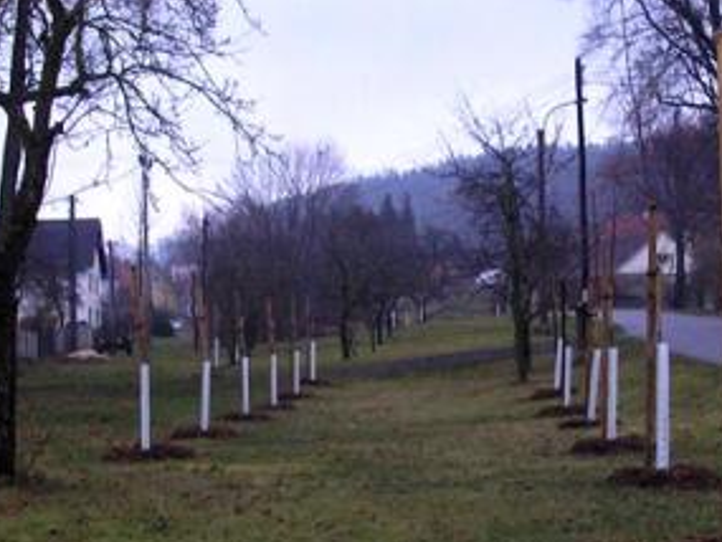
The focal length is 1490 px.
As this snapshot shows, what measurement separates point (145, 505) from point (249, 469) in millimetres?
3140

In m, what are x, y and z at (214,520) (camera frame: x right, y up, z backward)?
(-1.12, -1.90, -11.32)

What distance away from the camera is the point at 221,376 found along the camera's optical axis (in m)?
40.9

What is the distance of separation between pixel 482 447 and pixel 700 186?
64188 millimetres

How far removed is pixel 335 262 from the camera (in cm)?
6126

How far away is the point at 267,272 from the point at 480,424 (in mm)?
34347

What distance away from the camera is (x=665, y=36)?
148 feet

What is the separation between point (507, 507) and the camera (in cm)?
1134

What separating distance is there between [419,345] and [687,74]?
18.0 m

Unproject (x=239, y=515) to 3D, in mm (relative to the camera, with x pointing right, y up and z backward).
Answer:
(-945, -1904, -11551)

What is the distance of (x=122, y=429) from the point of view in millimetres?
22061

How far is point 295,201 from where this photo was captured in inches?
2573

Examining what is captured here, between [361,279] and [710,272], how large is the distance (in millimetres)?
21522

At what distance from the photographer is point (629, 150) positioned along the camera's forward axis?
78.9 metres

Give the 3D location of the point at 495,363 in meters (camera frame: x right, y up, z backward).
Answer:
(3.60, -2.49, -39.83)

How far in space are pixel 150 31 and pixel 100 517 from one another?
5026 millimetres

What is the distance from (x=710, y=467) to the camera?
13.3 metres

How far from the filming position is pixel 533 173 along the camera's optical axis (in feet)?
124
